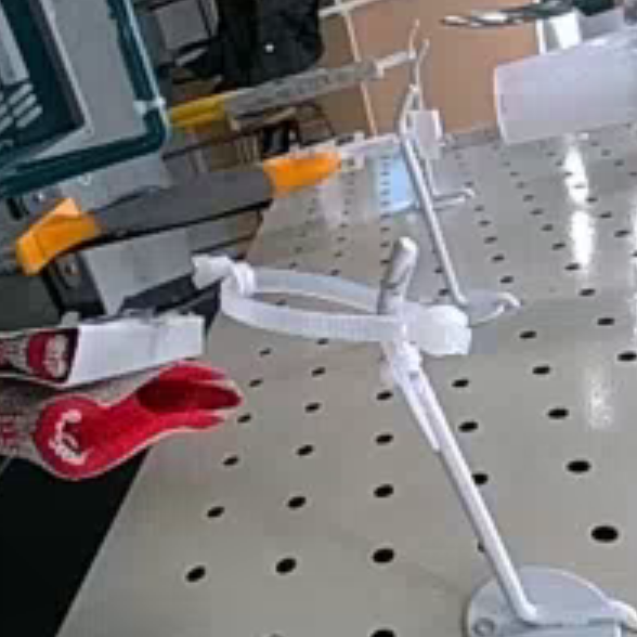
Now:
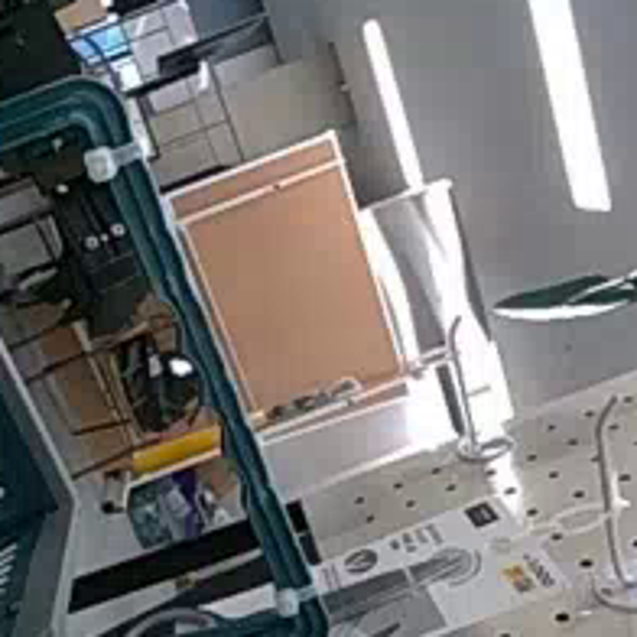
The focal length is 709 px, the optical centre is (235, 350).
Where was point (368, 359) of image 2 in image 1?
hidden
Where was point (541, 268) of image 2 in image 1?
out of view
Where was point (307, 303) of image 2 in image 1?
[463, 108]
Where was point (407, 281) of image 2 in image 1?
hidden
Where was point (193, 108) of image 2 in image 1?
out of view
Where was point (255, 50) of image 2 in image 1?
out of view
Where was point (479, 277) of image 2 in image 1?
out of view
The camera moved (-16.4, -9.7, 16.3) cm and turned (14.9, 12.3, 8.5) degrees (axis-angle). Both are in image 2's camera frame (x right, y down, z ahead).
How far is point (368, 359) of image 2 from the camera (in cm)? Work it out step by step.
In image 1: hidden, so can't triangulate
Depth by eye ≈ 400.7 cm
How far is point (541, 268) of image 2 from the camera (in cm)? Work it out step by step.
In image 1: out of view, so can't triangulate
Depth by eye ≈ 424.6 cm
